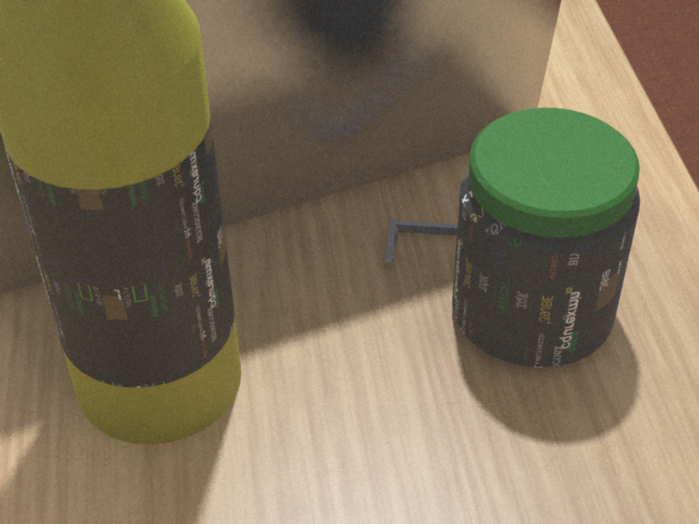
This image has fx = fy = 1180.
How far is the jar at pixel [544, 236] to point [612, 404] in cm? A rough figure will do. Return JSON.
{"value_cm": 10}
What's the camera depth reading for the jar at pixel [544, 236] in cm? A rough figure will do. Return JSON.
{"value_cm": 48}
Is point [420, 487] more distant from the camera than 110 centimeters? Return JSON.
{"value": false}
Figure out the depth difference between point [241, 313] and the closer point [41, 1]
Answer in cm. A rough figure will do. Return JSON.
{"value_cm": 20}
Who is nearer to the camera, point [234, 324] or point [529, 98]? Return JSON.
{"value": "point [234, 324]"}
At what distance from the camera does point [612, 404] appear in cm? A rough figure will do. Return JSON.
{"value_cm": 53}
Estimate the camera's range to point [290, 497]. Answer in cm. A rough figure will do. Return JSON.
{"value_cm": 50}
